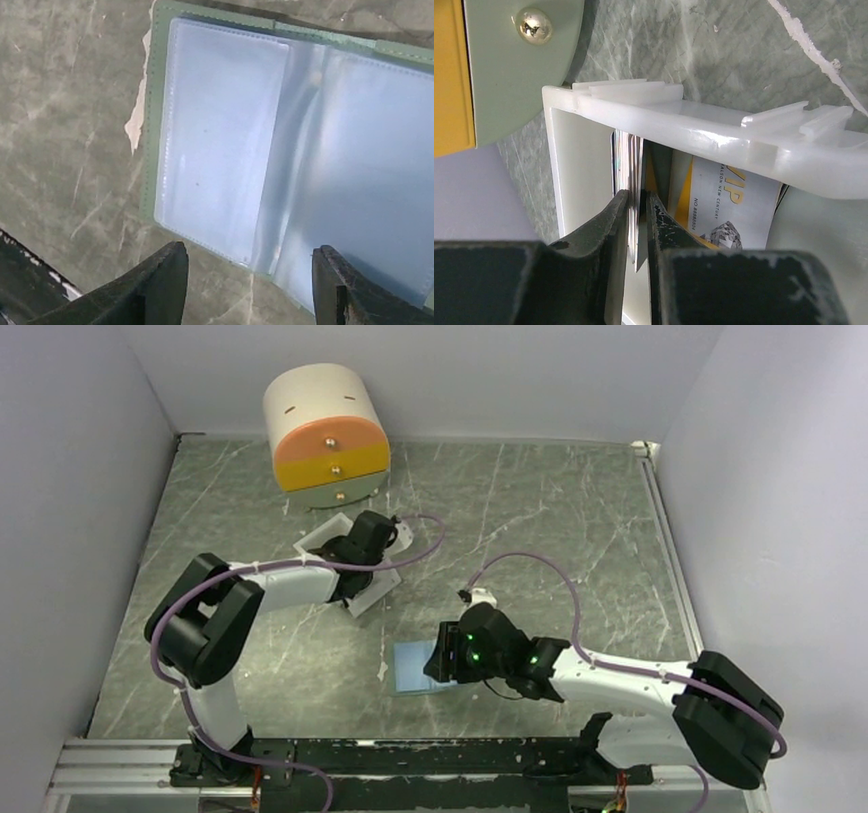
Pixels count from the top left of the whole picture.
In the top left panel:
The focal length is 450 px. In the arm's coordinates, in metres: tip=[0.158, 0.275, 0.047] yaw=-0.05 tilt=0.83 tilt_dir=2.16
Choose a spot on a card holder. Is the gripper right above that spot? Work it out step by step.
Card holder: at (326, 157)
Spot straight below the gripper: (298, 227)
Gap right in the picture ≈ 0.011 m
Gap up in the picture ≈ 0.029 m
Picture right, in the arm's axes = (cos(yaw), sin(yaw)) = (cos(-0.05), sin(-0.05)) = (0.999, -0.050)
Picture up, in the arm's axes = (-sin(yaw), cos(yaw)) = (0.050, 0.999)
Move = gap right × picture right + gap up × picture up = 0.011 × (0.999, -0.050) + 0.029 × (0.050, 0.999) = (0.012, 0.028) m
Goal = tip + move = (0.158, 0.275) + (0.012, 0.028) = (0.170, 0.303) m
Length of the move = √(0.012² + 0.028²) = 0.030 m
Lined up (within 0.02 m)? 0.030 ≥ 0.02, so no
